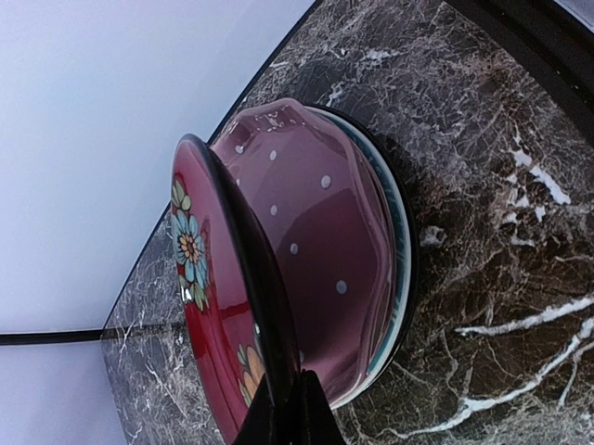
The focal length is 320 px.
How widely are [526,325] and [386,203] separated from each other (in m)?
0.099

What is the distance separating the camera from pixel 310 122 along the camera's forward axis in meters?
0.155

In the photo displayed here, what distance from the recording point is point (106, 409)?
744mm

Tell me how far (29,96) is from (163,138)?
0.561 feet

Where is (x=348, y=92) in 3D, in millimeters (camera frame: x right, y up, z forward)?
(43, 95, 214)

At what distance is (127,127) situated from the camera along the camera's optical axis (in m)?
0.320

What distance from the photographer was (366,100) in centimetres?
20.3

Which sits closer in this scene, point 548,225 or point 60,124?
point 548,225

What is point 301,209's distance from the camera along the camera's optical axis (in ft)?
0.537

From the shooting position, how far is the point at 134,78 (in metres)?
0.272

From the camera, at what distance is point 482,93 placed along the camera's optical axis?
0.477 feet

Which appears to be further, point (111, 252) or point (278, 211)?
point (111, 252)

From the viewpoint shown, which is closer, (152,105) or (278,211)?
(278,211)

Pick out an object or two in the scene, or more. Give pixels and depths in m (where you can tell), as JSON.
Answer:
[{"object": "pink dotted plate", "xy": [316, 233], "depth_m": 0.153}, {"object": "red plate", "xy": [200, 307]}, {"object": "teal plate", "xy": [401, 251], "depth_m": 0.142}]

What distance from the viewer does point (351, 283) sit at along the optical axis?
0.433 feet

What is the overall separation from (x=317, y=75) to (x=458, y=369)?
9.08 inches

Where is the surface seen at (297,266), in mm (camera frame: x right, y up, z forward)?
(5, -22, 162)

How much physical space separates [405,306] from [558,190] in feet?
0.322
